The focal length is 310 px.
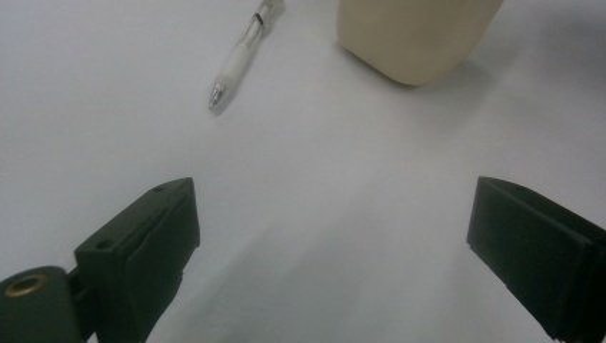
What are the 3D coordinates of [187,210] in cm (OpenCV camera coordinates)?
(-3.1, 1.1, 8.4)

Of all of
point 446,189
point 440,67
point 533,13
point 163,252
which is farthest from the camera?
point 533,13

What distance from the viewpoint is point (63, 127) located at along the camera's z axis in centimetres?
16.2

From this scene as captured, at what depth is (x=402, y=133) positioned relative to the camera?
0.180m

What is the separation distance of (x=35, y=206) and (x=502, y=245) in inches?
7.08

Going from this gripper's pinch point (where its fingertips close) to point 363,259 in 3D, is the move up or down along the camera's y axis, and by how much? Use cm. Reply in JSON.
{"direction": "down", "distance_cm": 3.1}

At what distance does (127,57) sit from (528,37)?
12.08 inches

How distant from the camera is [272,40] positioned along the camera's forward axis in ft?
0.729

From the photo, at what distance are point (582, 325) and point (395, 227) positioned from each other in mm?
85

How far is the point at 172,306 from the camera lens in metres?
0.118

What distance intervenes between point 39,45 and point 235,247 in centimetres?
19.3

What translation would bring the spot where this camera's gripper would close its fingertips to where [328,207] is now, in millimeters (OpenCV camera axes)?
(2, 10, 35)

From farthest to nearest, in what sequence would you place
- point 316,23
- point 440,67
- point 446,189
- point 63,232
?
point 316,23 → point 440,67 → point 446,189 → point 63,232

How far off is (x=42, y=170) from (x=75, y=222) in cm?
3.6

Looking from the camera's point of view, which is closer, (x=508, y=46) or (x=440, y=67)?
(x=440, y=67)

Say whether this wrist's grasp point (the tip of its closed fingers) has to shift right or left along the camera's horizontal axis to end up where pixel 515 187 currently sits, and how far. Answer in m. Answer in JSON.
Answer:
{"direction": "right", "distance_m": 0.048}

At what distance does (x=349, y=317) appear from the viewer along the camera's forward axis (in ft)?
0.398

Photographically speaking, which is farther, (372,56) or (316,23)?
(316,23)

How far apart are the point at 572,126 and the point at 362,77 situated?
137 millimetres

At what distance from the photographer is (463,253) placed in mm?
141

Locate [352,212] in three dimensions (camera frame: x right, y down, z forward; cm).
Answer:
(2.3, 1.9, 14.8)

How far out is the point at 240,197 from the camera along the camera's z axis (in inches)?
5.81

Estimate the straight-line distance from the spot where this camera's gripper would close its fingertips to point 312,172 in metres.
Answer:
0.047

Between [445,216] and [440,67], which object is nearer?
[445,216]

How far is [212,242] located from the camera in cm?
13.4

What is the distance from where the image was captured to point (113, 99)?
177mm

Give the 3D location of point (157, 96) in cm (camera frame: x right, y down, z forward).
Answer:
(-8.5, -4.4, 18.1)
